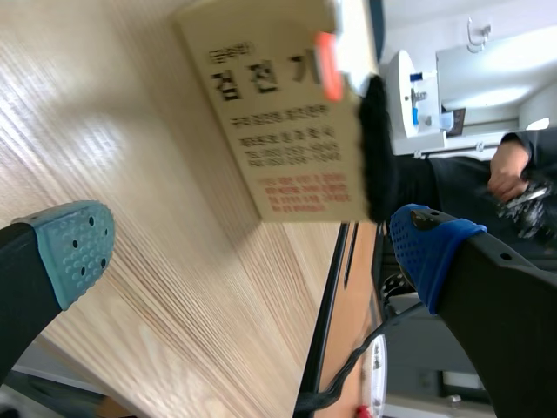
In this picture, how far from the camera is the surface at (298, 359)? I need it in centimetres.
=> ~38.3 cm
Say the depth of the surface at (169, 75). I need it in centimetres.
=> ~20.6 cm
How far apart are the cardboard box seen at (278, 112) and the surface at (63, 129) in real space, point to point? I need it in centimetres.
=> ~12.7 cm
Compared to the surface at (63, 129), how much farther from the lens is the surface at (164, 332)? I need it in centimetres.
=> ~5.1 cm
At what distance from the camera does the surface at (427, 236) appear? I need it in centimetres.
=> ~9.4 cm
